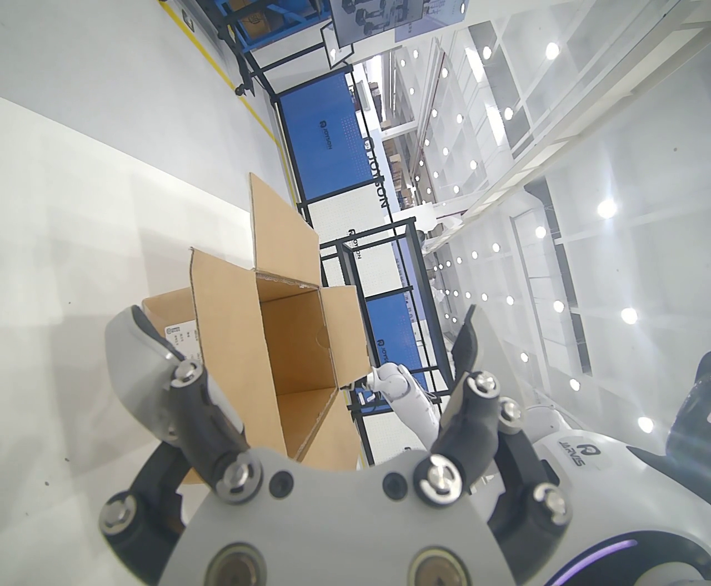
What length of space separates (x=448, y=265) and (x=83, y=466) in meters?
6.737

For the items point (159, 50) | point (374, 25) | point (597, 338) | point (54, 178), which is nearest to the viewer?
point (54, 178)

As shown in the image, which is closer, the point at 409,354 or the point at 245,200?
the point at 245,200

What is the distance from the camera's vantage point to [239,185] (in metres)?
1.994

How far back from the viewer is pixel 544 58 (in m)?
3.218

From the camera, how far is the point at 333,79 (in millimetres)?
3205

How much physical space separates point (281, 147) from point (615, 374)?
5.696 m

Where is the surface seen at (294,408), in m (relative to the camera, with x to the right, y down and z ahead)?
(-0.082, 0.201, 0.481)

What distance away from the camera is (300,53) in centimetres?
266.2

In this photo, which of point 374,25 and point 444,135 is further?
point 444,135

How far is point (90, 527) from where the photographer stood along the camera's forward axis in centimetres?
20.8

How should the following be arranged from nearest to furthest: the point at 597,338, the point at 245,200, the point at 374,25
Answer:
the point at 245,200
the point at 374,25
the point at 597,338

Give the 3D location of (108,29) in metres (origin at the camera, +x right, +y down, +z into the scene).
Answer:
(-1.026, -1.189, 1.013)

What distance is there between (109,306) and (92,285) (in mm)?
27

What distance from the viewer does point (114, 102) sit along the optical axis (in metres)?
1.014

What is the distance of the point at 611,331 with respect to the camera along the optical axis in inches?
144.72

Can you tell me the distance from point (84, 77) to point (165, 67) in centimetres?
68.1

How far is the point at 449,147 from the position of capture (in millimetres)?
5344

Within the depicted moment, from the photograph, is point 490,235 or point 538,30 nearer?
point 538,30

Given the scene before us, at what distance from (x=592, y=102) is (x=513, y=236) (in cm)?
239.9

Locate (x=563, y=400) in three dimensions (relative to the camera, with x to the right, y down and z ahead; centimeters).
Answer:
(392.6, 181.3, 445.6)

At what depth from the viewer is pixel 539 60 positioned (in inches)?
129.63

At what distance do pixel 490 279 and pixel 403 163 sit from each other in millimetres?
3161
